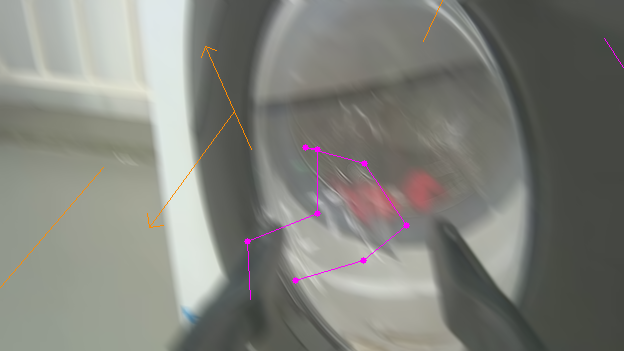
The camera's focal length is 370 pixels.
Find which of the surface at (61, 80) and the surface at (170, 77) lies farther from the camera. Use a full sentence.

Ranking the surface at (61, 80) and the surface at (170, 77) by depth, the farther comes out as the surface at (61, 80).

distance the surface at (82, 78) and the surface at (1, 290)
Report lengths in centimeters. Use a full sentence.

The segment joining the surface at (82, 78) and the surface at (1, 290) has a length of 77.1 centimeters.

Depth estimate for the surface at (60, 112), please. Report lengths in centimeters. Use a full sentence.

The camera sees the surface at (60, 112) at a depth of 142.4 centimeters.

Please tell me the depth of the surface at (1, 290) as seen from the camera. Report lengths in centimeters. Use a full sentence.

The distance from the camera to the surface at (1, 290) comes out to 81.5 centimeters.

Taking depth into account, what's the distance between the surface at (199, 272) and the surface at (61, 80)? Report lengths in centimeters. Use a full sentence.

Taking depth into account, the surface at (199, 272) and the surface at (61, 80) are 112.8 centimeters apart.

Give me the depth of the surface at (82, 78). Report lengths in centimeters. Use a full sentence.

The camera sees the surface at (82, 78) at a depth of 132.2 centimeters.

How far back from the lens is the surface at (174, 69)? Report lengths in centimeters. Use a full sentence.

The z-distance from the camera to the surface at (174, 69) is 42.9 centimeters.

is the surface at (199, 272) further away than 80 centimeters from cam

nope

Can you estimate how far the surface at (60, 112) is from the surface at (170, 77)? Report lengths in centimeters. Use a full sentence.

The surface at (170, 77) and the surface at (60, 112) are 124.8 centimeters apart.

